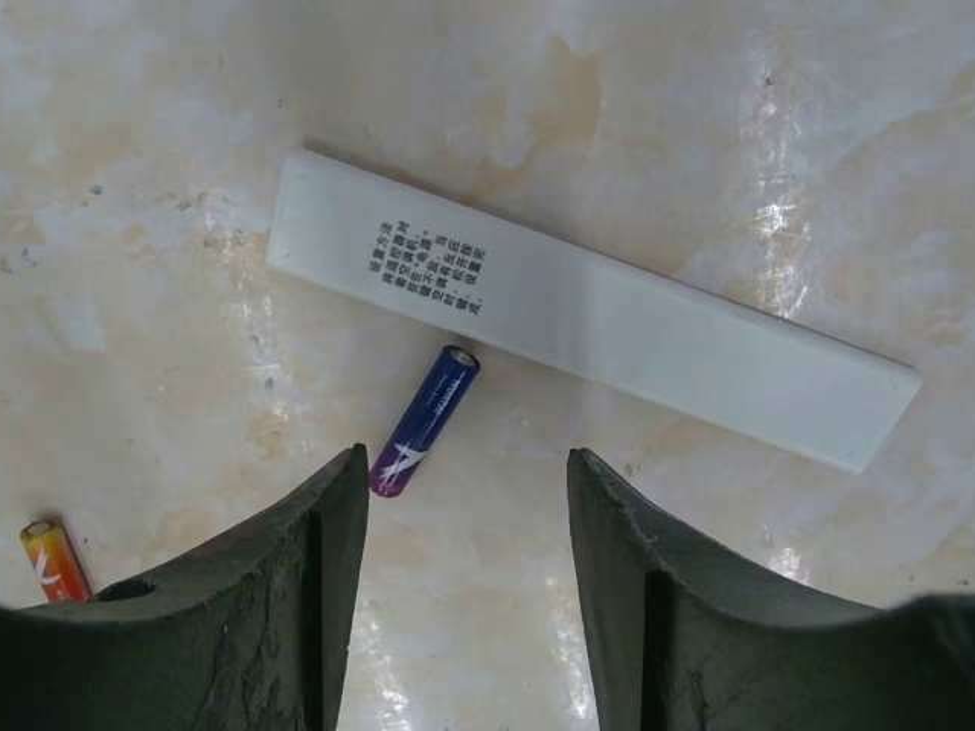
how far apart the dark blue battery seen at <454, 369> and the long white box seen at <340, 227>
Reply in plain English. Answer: The Euclidean distance from the dark blue battery seen at <454, 369> to the long white box seen at <340, 227> measures 4.2 centimeters.
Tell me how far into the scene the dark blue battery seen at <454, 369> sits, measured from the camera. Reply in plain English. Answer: The distance between the lens and the dark blue battery seen at <454, 369> is 15.6 centimeters.
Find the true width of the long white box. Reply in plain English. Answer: The long white box is approximately 2.8 centimeters in width.
